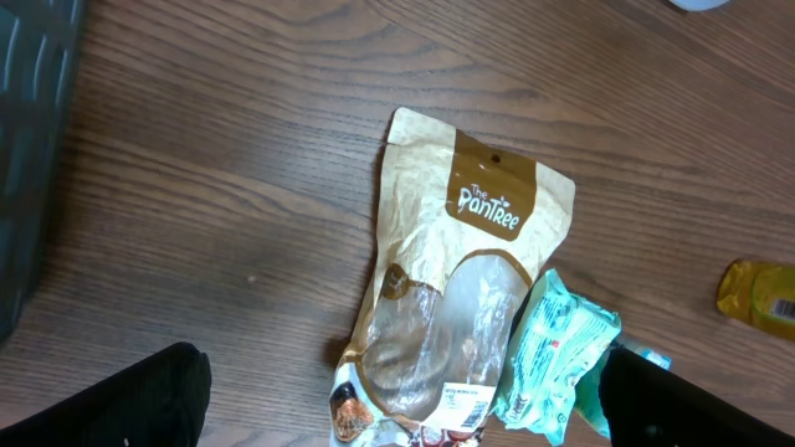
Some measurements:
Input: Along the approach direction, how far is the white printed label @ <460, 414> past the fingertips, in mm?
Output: 118
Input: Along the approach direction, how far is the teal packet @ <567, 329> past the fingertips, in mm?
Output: 160
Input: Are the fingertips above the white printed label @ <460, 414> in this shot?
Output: yes
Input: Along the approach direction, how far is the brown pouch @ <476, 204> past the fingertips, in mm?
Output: 170
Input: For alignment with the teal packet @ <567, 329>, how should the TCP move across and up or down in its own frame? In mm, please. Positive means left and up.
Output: (-123, -127)
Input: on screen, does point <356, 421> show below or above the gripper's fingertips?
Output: below
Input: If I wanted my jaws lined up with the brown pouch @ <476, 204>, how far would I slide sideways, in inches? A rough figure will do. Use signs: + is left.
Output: -2
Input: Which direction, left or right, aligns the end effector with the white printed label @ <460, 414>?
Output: right
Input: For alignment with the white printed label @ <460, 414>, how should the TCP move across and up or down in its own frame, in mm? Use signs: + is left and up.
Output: (-42, -165)
